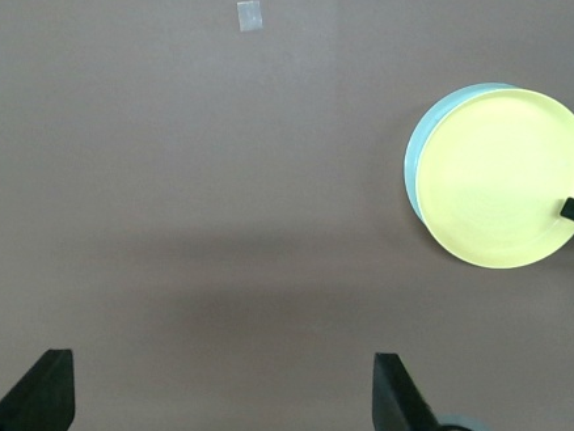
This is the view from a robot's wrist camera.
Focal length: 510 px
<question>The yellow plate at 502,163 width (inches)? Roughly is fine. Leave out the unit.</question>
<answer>6</answer>
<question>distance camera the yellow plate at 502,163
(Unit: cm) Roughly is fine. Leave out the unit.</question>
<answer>52</answer>
